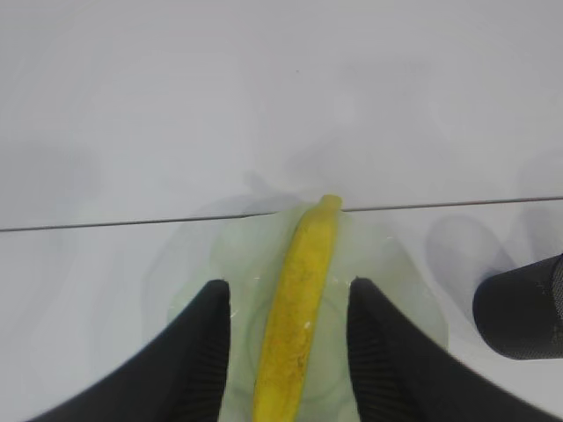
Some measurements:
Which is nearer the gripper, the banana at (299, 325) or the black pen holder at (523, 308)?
The banana
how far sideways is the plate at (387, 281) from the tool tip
89 millimetres to the right
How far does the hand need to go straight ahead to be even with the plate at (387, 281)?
229 millimetres
